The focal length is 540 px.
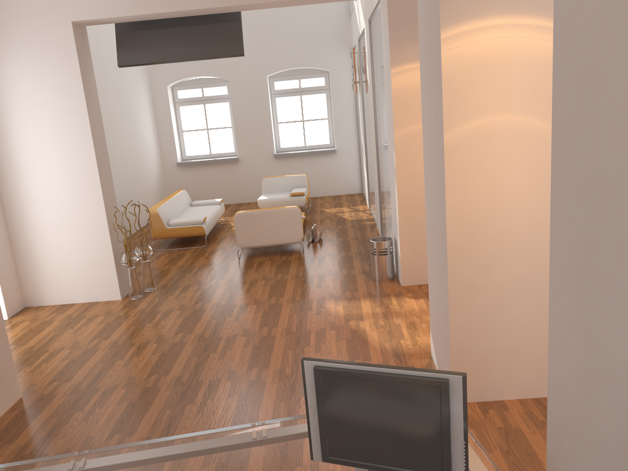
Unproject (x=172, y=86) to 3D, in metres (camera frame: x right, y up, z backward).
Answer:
(-3.06, 3.21, -11.72)

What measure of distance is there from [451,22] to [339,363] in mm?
2141

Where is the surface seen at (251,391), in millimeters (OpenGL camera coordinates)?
(-449, -1126, -3922)

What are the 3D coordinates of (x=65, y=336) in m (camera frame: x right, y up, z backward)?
(-2.41, -0.98, -5.26)

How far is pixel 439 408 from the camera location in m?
1.62

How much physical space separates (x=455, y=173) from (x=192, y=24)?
3.97 m

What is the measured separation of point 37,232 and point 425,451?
557cm

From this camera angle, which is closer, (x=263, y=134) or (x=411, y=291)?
(x=411, y=291)

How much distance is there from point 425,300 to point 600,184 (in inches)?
161

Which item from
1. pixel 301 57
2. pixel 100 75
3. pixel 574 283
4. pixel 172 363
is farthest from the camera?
pixel 301 57

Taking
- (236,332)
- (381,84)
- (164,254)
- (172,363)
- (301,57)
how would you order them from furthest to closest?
(301,57) → (164,254) → (381,84) → (236,332) → (172,363)

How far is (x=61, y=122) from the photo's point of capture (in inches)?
226

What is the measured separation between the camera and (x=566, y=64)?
1.50m

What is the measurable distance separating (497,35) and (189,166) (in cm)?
954

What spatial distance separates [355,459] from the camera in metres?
1.78

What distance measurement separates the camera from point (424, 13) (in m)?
3.43

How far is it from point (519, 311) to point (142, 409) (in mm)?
2621

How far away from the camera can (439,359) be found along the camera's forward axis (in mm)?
3872

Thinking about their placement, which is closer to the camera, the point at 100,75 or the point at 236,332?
the point at 236,332

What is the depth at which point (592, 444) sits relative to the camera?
1527mm

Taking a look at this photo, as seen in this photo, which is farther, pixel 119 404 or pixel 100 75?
pixel 100 75

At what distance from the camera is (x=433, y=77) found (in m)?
3.29

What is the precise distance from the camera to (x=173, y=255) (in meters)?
7.97
